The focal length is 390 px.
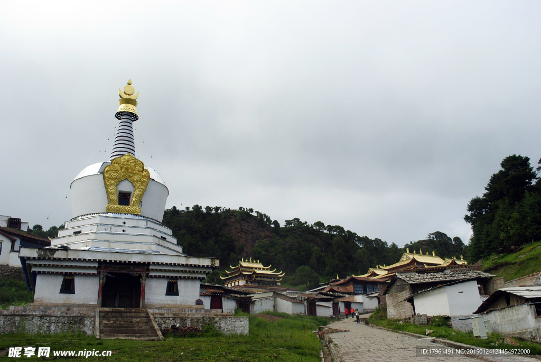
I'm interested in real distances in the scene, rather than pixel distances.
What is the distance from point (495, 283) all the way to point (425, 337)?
1628cm

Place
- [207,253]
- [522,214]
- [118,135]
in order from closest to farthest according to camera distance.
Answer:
[118,135], [522,214], [207,253]

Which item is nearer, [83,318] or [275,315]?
[83,318]

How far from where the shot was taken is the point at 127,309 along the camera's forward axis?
1733cm

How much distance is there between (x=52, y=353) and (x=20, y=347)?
4.07ft

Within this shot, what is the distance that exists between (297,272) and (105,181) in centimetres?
5469

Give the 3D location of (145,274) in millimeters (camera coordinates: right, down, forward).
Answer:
(-6435, 4769, 19906)

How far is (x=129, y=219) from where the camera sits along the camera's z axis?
22531 millimetres

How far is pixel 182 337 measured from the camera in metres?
15.4

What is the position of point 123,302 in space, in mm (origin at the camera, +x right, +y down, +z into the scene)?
(-7973, 6584, 21031)

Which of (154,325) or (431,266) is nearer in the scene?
(154,325)

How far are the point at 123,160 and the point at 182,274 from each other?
8.68m

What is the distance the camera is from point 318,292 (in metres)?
45.3

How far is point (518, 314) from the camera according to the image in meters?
13.4

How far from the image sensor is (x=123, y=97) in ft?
91.2

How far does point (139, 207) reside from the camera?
77.2 ft

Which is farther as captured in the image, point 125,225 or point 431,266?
point 431,266

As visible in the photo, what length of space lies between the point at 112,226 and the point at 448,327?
58.8ft

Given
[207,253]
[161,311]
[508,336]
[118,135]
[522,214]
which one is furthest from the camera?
[207,253]

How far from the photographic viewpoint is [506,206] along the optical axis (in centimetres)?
4422

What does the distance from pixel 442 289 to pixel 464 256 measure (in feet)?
220

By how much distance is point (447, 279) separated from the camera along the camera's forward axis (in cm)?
2056

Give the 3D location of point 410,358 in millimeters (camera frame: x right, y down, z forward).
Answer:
(4001, 5063, 11070)
